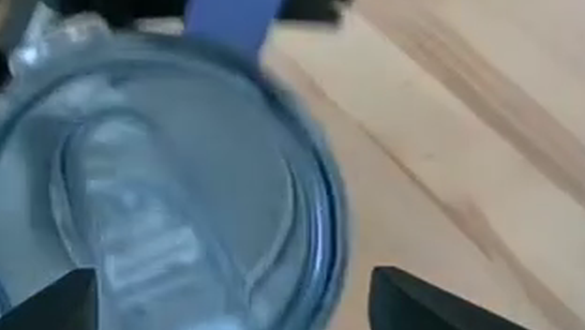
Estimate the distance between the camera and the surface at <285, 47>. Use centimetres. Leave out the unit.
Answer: 39
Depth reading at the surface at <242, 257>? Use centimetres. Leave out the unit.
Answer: 15
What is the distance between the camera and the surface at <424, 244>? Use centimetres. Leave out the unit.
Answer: 32
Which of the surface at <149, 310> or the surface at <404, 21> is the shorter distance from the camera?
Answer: surface at <149, 310>
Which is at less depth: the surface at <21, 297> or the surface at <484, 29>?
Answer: surface at <21, 297>
